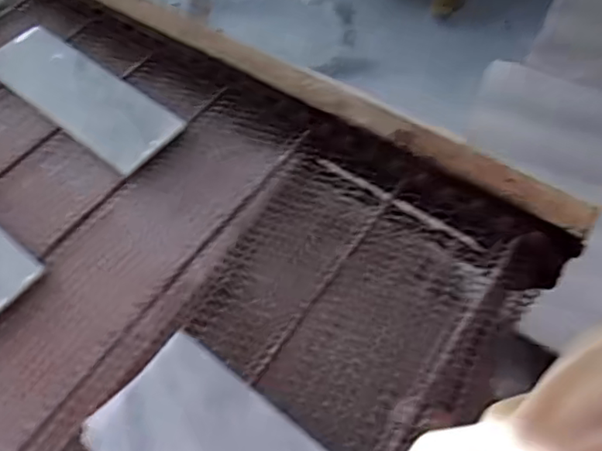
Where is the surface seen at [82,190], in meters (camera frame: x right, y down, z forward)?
(-0.268, -0.042, 0.674)

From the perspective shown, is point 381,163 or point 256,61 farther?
point 256,61

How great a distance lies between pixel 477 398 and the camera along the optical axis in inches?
23.84

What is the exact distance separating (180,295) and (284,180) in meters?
0.194

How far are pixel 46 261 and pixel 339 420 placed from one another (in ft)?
1.104

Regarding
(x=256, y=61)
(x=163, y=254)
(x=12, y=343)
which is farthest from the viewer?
(x=256, y=61)

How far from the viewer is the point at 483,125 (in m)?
1.627

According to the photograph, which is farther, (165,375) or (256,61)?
(256,61)

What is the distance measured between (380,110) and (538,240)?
0.879 feet

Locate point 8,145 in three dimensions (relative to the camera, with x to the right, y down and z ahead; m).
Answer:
(-0.382, -0.102, 0.695)

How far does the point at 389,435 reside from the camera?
56.8 cm

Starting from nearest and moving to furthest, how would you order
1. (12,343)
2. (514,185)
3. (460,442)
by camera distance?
(460,442) → (12,343) → (514,185)

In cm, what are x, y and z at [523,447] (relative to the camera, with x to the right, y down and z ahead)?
(13.9, 13.9, 44.1)

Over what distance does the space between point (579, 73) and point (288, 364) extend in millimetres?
1294

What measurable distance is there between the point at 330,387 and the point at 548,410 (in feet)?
0.648

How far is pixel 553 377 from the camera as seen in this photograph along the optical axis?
445mm

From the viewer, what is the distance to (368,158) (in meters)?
0.743

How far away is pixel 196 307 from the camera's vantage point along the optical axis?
609mm

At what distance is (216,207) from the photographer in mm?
701

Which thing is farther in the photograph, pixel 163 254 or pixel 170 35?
pixel 170 35

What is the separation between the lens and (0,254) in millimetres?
587

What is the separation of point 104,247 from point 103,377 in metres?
0.142

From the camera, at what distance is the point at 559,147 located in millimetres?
1627
